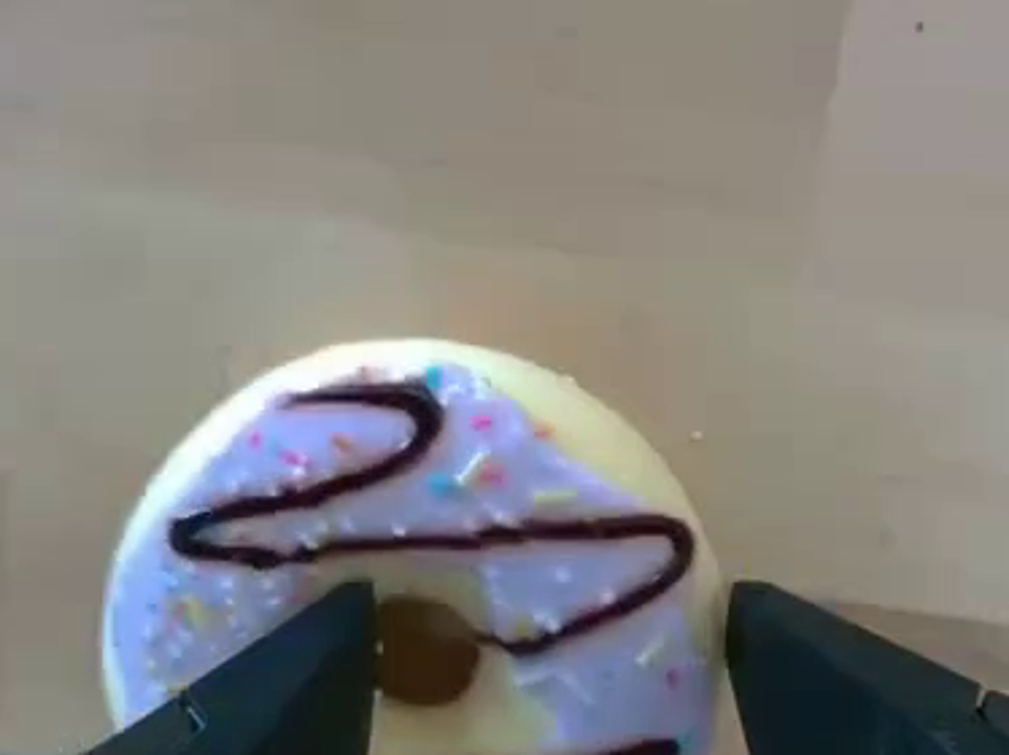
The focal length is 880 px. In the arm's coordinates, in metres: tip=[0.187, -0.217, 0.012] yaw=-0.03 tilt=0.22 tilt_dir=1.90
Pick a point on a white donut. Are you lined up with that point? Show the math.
White donut: at (416, 467)
Where the gripper would land: (572, 634)
Error right in the picture: about -0.017 m
Error up in the picture: about 0.023 m
Picture right, in the arm's axes = (cos(yaw), sin(yaw)) = (cos(-0.03), sin(-0.03)) = (1.000, -0.030)
Picture up, in the arm's axes = (-sin(yaw), cos(yaw)) = (0.030, 1.000)
Move = error right * picture right + error up * picture up = -0.017 * (1.000, -0.030) + 0.023 * (0.030, 1.000) = (-0.016, 0.024) m
New position = tip + move = (0.187, -0.217) + (-0.016, 0.024) = (0.171, -0.193) m
Length of the move = sqrt((-0.016)^2 + 0.024^2) = 0.029 m
Lined up (within 0.02 m)? 0.029 >= 0.02, so no
